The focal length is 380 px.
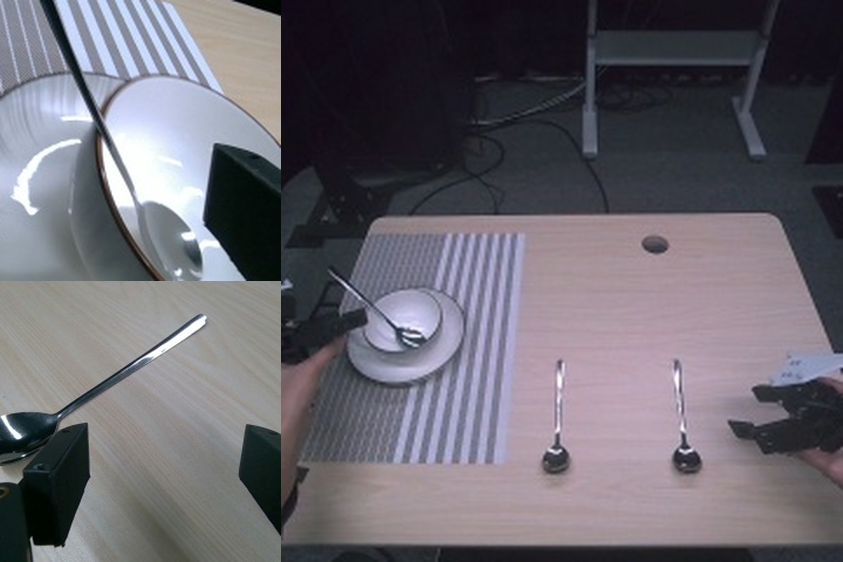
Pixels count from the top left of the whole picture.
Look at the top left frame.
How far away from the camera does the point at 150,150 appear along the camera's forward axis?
0.18 metres

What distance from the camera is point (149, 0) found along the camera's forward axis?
40.3 cm

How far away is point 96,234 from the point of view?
4.88 inches

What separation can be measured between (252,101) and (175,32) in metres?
0.10

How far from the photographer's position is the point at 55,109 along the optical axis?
20.1cm

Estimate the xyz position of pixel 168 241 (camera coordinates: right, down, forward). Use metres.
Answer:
(0.012, 0.047, 0.181)

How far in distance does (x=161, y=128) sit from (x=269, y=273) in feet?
0.35

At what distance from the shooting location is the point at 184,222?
0.19m

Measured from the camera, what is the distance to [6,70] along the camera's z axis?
9.17 inches

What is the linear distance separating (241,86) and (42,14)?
207 mm

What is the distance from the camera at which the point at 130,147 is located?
0.565ft

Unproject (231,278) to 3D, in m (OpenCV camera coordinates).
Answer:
(0.041, 0.064, 0.185)

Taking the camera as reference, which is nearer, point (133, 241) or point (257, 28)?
point (133, 241)

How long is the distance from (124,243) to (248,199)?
4.0cm

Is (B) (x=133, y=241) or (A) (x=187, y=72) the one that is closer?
(B) (x=133, y=241)

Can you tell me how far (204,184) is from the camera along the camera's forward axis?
0.20 metres

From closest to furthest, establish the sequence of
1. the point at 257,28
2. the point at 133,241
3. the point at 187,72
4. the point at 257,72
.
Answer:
the point at 133,241
the point at 187,72
the point at 257,72
the point at 257,28
